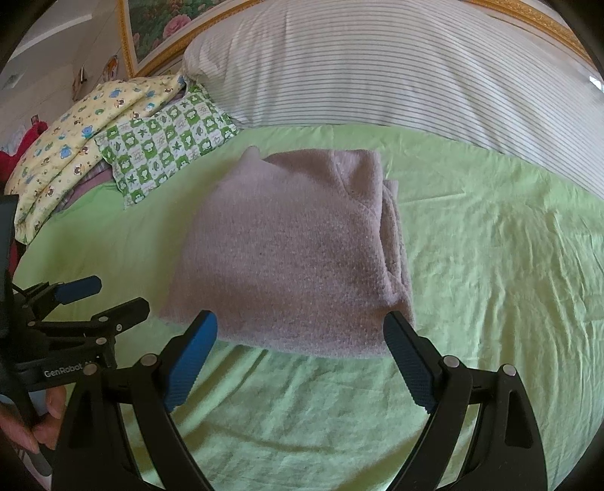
### Estimate how far from the lens the green bedsheet @ (x=491, y=264) is. Measure in mm. No need to be exact.
Somewhere near 210 millimeters.

### Is the large white striped pillow @ (x=396, y=68) in front of the folded grey-mauve fleece garment @ (x=298, y=249), as seen from the camera? Return a boolean.
False

### Give the 3D distance separating the large white striped pillow @ (x=396, y=68) and the green bedsheet @ (x=491, y=264). Measure in mm. No need to be exact.
My estimate is 356 millimeters.

### In this picture, how far from the camera is point (x=326, y=150), in mm? No need to be exact.
279 millimeters or so.

